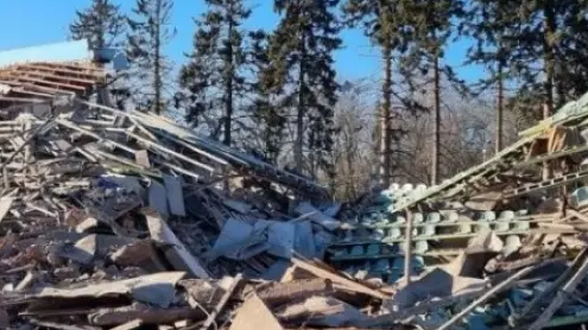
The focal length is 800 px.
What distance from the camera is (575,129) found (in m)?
11.9

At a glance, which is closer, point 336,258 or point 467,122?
point 336,258

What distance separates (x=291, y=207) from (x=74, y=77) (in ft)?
26.2

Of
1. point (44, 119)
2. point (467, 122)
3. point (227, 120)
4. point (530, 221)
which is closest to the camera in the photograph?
point (530, 221)

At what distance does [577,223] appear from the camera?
10.3 meters

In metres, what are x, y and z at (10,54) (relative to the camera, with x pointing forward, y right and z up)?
(26.38, -9.26, 3.62)

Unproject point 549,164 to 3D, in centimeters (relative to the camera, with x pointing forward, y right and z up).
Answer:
(1219, 390, 1)

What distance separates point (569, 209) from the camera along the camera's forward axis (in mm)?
10994

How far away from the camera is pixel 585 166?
37.8ft

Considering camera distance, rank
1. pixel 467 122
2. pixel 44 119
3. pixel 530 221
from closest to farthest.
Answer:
pixel 530 221
pixel 44 119
pixel 467 122

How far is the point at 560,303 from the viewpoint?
25.4 feet

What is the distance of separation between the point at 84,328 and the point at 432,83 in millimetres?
22765

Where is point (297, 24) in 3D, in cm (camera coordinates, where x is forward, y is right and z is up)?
(3138, 14, 548)

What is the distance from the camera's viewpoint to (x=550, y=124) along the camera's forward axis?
12.2 m

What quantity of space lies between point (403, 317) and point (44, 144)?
9.91 metres

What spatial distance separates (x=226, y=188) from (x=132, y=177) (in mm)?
2234

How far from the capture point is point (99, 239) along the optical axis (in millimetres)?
9897

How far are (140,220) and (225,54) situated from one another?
2303 centimetres

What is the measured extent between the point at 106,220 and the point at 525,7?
61.2ft

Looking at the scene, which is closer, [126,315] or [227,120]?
[126,315]

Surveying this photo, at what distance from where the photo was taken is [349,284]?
26.3 feet

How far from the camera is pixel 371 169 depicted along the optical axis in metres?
38.4

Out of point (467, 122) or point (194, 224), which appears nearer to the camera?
point (194, 224)
